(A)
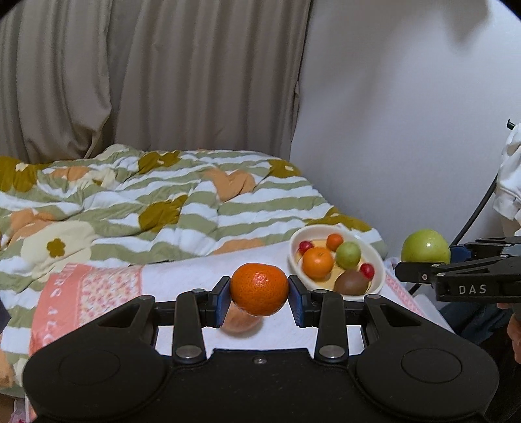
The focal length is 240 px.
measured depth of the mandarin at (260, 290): 5.1 inches
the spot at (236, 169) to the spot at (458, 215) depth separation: 20.6 inches
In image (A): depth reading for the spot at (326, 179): 49.2 inches
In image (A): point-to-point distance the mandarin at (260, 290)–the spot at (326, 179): 47.6 inches
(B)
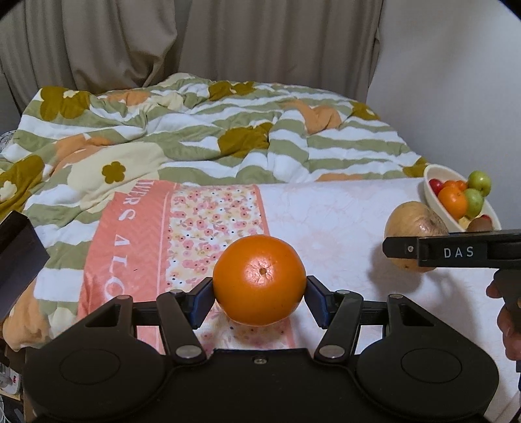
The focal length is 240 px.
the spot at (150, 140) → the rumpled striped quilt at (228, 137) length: 9.8 inches
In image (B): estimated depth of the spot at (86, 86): 33.3 inches
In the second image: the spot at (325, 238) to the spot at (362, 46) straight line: 54.8 inches
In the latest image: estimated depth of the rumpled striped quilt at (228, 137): 26.8 inches
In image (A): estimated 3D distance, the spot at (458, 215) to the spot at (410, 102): 17.7 inches
